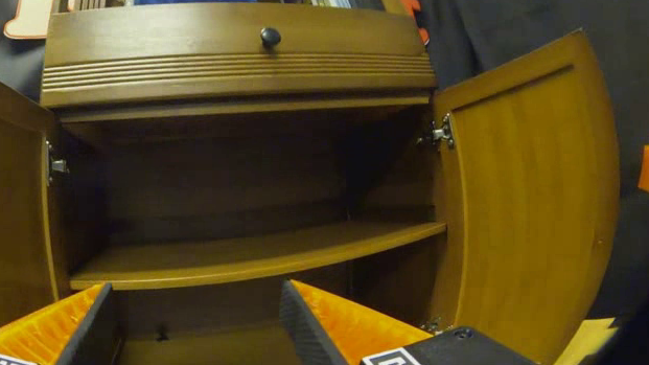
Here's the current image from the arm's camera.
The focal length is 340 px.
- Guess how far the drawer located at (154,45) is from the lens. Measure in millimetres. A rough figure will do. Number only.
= 323
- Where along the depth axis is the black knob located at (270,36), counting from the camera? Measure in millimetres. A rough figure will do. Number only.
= 371
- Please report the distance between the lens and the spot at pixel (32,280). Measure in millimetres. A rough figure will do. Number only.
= 215
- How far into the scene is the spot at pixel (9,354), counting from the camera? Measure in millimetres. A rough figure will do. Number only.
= 55
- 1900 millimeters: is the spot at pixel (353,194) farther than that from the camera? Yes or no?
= no
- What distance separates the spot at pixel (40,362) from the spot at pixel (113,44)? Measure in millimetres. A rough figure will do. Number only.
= 386
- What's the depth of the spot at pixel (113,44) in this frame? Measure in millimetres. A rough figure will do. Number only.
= 300
